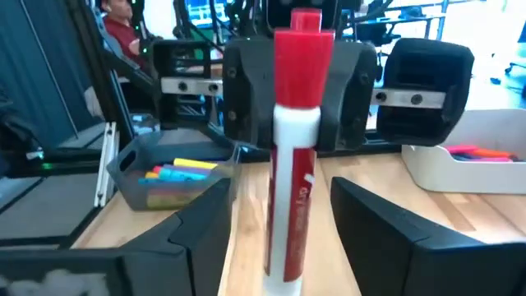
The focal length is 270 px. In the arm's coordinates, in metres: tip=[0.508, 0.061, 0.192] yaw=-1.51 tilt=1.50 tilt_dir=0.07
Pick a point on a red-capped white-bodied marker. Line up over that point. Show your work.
Red-capped white-bodied marker: pixel (302, 42)
Spot straight below the gripper: (287, 191)
Offset right in the image ≈ 0.010 m
Offset up in the image ≈ -0.002 m
Image right, in the arm's axes = (cos(yaw), sin(yaw)) = (cos(-1.51), sin(-1.51)) = (0.061, -0.998)
Image up, in the arm's axes = (-sin(yaw), cos(yaw)) = (0.998, 0.061)
Move = offset right · image right + offset up · image up = 0.010 · (0.061, -0.998) + (-0.002) · (0.998, 0.061) = (-0.001, -0.010) m
Target = tip + move = (0.508, 0.061) + (-0.001, -0.010) = (0.507, 0.051) m
Length of the move = √((-0.001)² + (-0.010)²) = 0.010 m
Already lined up (within 0.02 m)? 0.010 < 0.02, so yes
